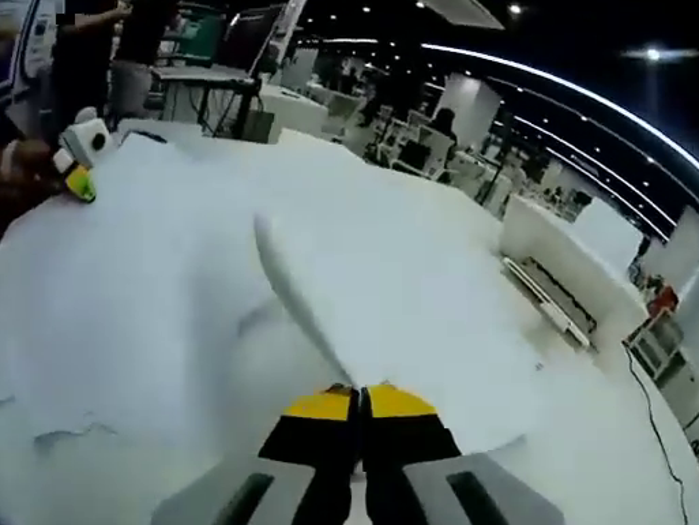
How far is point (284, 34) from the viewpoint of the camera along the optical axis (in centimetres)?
247.8

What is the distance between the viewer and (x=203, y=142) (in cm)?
54.0

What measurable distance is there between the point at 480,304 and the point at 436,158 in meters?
2.02

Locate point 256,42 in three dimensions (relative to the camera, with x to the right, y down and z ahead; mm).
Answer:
(-259, -597, 584)

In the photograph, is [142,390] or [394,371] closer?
[142,390]

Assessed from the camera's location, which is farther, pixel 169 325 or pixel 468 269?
pixel 468 269

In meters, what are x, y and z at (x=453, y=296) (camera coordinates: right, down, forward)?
(0.147, 0.049, 0.388)

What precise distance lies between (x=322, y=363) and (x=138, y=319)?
159mm

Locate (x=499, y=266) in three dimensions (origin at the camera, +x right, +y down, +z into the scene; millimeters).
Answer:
(322, 10, 559)

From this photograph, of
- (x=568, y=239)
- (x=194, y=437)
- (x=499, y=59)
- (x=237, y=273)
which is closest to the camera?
(x=194, y=437)

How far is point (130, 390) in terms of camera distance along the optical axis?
5.39 inches

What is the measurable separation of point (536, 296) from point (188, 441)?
619 mm

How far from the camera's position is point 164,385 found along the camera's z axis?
0.15 metres

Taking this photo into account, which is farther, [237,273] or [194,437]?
[237,273]

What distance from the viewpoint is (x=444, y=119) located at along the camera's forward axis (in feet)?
8.84

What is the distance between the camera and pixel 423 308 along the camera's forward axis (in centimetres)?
33.8

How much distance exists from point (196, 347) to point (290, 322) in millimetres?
88

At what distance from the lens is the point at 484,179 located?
3.19m

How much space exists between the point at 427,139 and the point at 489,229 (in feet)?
6.02

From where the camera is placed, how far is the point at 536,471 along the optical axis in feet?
0.58

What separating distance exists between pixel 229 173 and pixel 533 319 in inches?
23.28

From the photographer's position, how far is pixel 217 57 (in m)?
0.74

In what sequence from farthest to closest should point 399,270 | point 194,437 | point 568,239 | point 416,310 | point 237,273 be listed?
point 568,239, point 399,270, point 416,310, point 237,273, point 194,437
